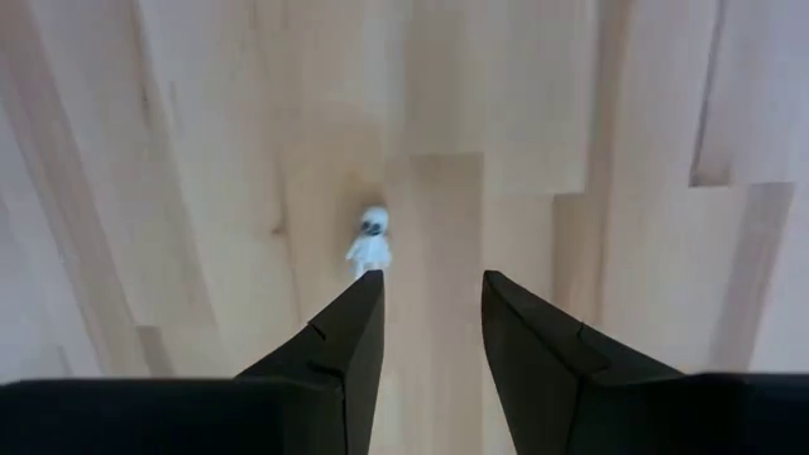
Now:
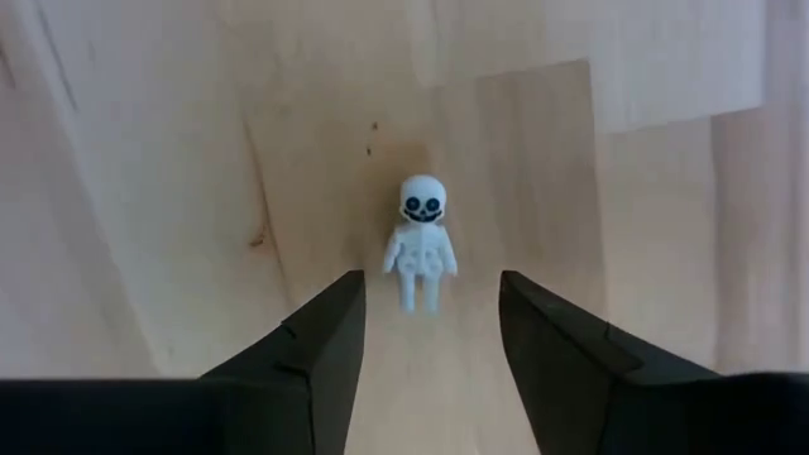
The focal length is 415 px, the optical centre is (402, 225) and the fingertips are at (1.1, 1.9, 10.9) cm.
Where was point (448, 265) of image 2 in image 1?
[384, 259]
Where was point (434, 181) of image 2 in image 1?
[381, 210]
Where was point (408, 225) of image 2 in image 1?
[365, 235]
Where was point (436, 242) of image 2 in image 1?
[378, 246]
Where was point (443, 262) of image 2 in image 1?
[380, 257]
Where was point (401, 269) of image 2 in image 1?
[356, 259]
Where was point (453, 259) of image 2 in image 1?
[387, 257]
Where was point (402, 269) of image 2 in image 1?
[357, 259]
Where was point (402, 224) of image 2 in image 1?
[361, 234]
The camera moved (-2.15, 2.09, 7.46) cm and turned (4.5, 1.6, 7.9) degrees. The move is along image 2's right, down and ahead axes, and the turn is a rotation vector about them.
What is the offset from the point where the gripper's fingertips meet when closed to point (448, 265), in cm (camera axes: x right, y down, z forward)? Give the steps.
Same point in image 1: (384, 259)
Lens distortion: small
With the camera's turn undone = (384, 259) rotated by (-4.5, -1.6, -7.9) degrees = (379, 295)
Disparity in x = 379 - 448 = -69 px
Pixels from centre = 379 - 402 = -23 px
Depth = (focal length · move right - pixels from centre · move ahead) / disparity = (415 · (-2.15) - (-23) · 7.46) / (-69) = (-892.25 - (-171.58)) / (-69) = -720.67 / (-69) = 10.4 cm
Right of the camera = (x - centre x) · depth / focal length = (448 - 402) · 10.4 / 415 = 1.2 cm
Down from the camera = (y - centre y) · depth / focal length = (265 - 225) · 10.4 / 415 = 1.0 cm
Offset = (right, down, depth) - fingertips = (1.2, 1.0, 10.4) - (1.1, 1.9, 10.9) = (0.1, -0.9, -0.5) cm
Is that point where the fingertips would close? yes
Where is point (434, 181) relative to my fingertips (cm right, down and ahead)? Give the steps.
Same point in image 1: (381, 210)
Lens distortion: small
With the camera's turn undone = (381, 210) rotated by (-4.5, -1.6, -7.9) degrees = (370, 246)
Disparity in y = 246 - 181 = 65 px
Pixels from centre = 246 - 225 = 21 px
Depth = (focal length · move down - pixels from centre · move ahead) / disparity = (415 · 2.09 - 21 · 7.46) / 65 = (867.35 - 156.66) / 65 = 710.69 / 65 = 10.9 cm
Right of the camera = (x - centre x) · depth / focal length = (434 - 402) · 10.9 / 415 = 0.8 cm
Down from the camera = (y - centre y) · depth / focal length = (181 - 225) · 10.9 / 415 = -1.2 cm
Offset = (right, down, depth) - fingertips = (0.8, -1.2, 10.9) - (1.1, 1.9, 10.9) = (-0.3, -3.1, 0.0) cm
Is that point where the fingertips would close? no
